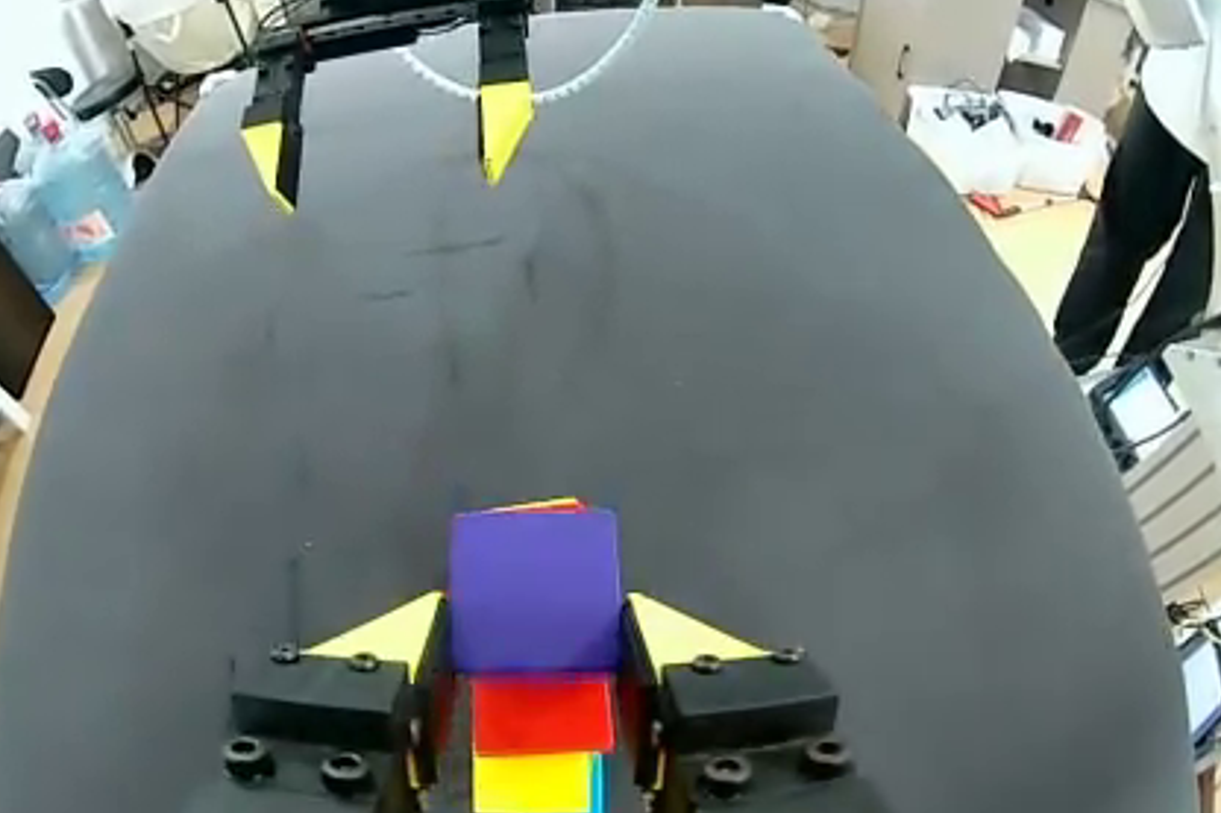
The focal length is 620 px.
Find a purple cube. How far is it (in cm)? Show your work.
Location: (535, 576)
Endpoints: (450, 593), (620, 589)
Span in the image = √((620 - 450)² + (593 - 589)²) = 170 px
Physical span ≈ 3.1 cm
Distance from the camera = focal length · physical span / span in the image = 620 · 3.1 / 170 = 11.3 cm
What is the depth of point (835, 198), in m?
0.390
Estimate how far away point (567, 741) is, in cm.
13.7
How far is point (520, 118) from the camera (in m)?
0.235
